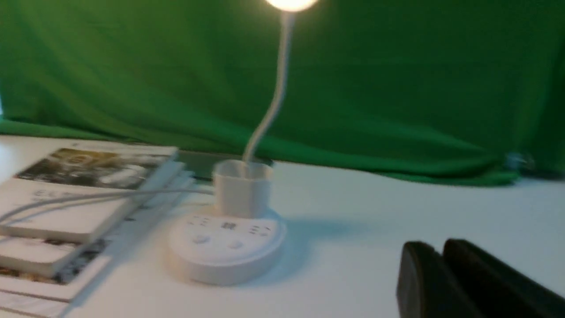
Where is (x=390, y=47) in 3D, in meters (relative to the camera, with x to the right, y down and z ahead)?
(0.162, -0.174, 0.601)

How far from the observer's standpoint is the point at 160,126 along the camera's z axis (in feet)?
2.41

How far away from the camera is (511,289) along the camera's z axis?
91mm

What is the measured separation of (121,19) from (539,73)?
0.66 metres

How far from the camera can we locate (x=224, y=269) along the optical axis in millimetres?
413

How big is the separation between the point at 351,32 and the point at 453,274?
554 millimetres

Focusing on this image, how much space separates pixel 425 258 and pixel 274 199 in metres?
0.49

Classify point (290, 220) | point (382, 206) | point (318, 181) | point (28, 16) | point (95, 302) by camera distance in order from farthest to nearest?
point (28, 16) > point (318, 181) > point (382, 206) > point (290, 220) > point (95, 302)

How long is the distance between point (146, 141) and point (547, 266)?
0.66 metres

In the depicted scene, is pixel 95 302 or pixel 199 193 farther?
pixel 199 193

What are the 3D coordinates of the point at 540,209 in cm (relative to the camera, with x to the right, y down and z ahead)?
(38.0, 6.8, 59.1)

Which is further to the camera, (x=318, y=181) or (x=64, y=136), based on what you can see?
(x=64, y=136)

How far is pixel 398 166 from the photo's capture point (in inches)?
26.50

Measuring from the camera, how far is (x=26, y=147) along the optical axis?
0.73 metres

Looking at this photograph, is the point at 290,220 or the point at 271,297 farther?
the point at 290,220

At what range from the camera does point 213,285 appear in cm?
42.2

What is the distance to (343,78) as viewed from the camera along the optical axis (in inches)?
24.98

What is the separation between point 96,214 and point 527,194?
625 mm

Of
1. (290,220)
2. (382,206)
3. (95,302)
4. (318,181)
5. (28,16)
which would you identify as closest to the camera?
(95,302)

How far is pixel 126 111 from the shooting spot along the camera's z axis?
0.74 m

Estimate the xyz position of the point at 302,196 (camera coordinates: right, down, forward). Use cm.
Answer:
(3.1, 5.0, 60.3)

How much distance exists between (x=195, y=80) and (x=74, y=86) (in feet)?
0.81

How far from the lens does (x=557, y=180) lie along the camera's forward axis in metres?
0.68
